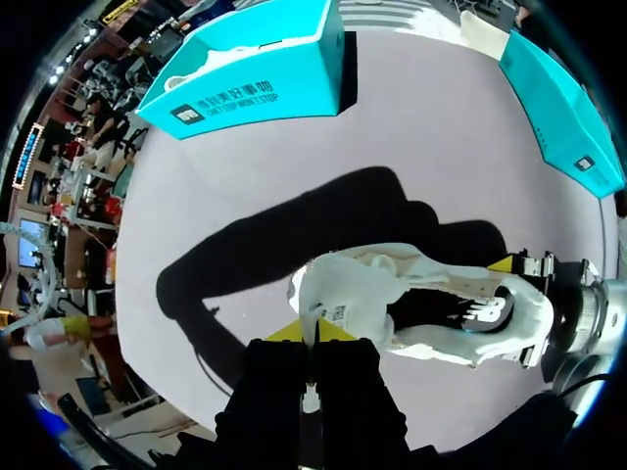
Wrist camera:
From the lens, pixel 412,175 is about 24.0 cm away.
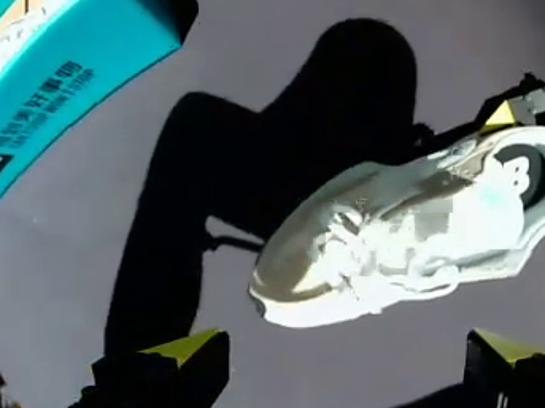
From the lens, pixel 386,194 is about 21.6 cm away.
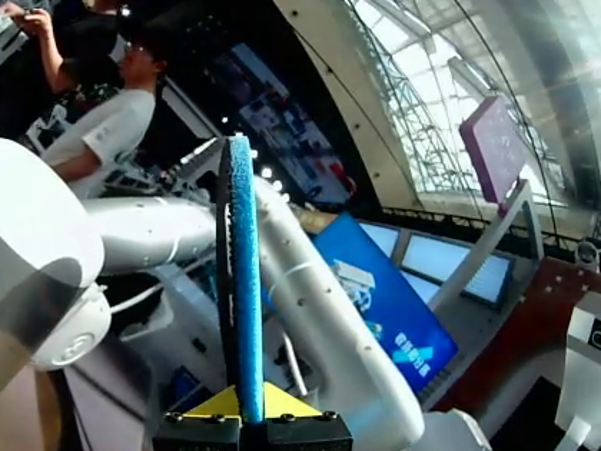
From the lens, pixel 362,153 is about 537.8 cm away.
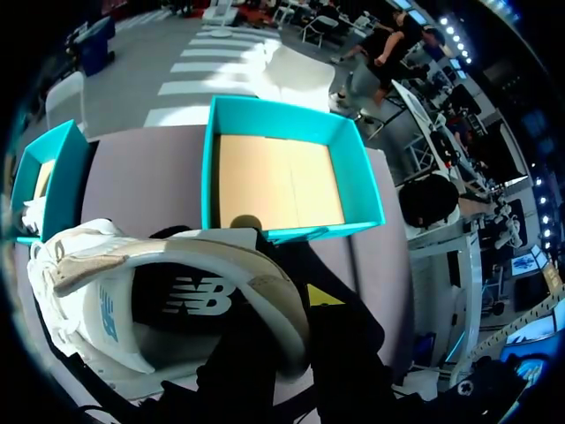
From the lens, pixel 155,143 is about 35.7 cm away.
